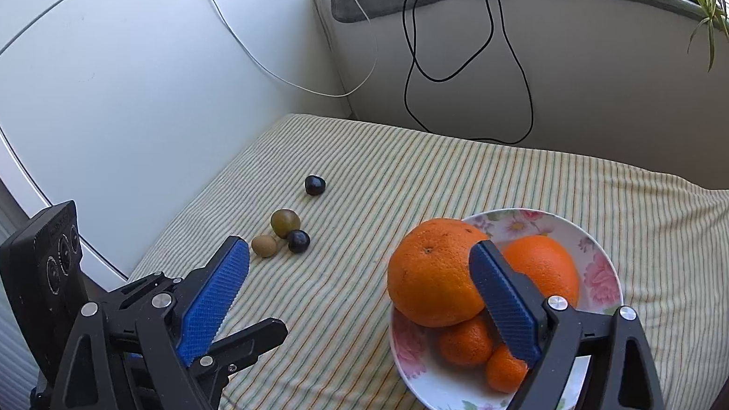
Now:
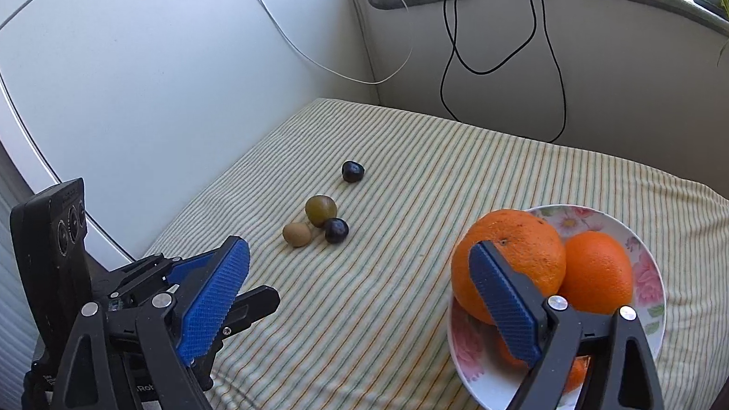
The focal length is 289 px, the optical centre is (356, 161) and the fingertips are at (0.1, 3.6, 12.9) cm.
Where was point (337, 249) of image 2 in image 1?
[300, 258]
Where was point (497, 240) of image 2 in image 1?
[424, 249]
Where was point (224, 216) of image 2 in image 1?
[203, 232]
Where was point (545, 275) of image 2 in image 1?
[468, 282]
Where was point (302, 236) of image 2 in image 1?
[268, 247]
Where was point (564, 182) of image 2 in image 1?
[519, 185]
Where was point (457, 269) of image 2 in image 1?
[392, 276]
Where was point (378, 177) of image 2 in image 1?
[339, 189]
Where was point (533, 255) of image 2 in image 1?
[455, 263]
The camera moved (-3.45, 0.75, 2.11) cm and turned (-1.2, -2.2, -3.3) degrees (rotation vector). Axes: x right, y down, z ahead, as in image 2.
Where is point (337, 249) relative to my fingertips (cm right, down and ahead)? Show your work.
In image 1: (300, 258)
Lens distortion: too large to triangulate
Depth by eye: about 26.4 cm
Right of the camera: about -1.8 cm
Down from the camera: about 8.3 cm
Offset = (right, down, depth) - fingertips = (-1.8, 8.3, 26.4) - (0.1, 3.6, 12.9) = (-1.9, 4.7, 13.5) cm
Between the fingers? no
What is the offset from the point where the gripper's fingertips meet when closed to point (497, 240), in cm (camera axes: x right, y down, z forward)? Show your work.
In image 1: (424, 249)
Lens distortion: too large to triangulate
Depth by eye: about 14.1 cm
Right of the camera: about 7.7 cm
Down from the camera: about 4.3 cm
Offset = (right, down, depth) - fingertips = (7.7, 4.3, 14.1) - (0.1, 3.6, 12.9) = (7.6, 0.7, 1.2) cm
Between the fingers? no
